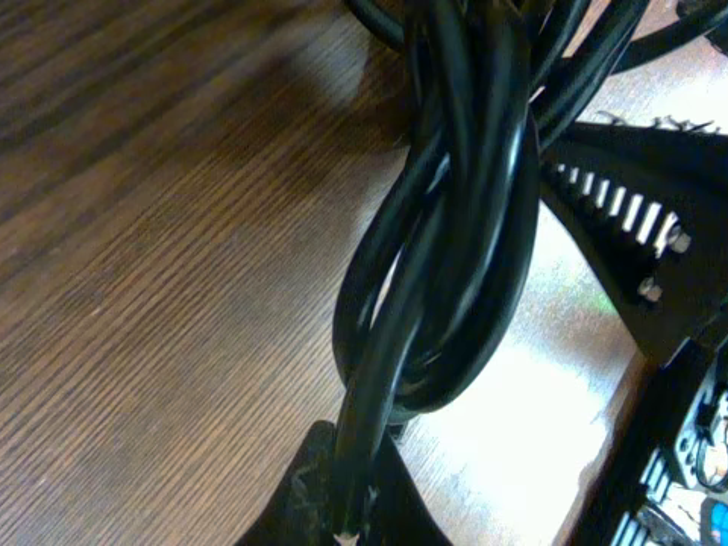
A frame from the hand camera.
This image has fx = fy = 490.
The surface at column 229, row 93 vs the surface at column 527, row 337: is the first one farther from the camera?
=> No.
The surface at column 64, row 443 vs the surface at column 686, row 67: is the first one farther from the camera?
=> No.
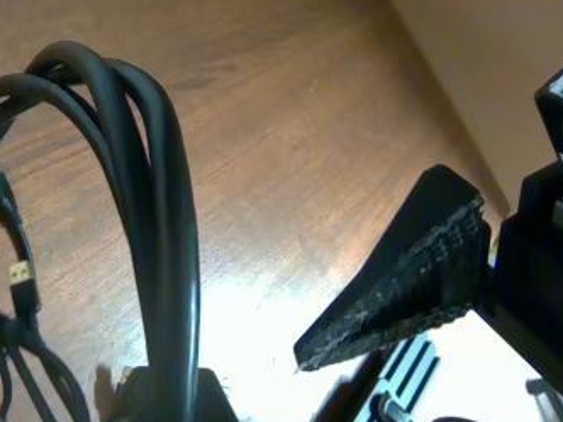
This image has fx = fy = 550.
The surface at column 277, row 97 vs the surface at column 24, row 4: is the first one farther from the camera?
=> Yes.
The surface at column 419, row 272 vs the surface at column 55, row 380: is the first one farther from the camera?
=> No.
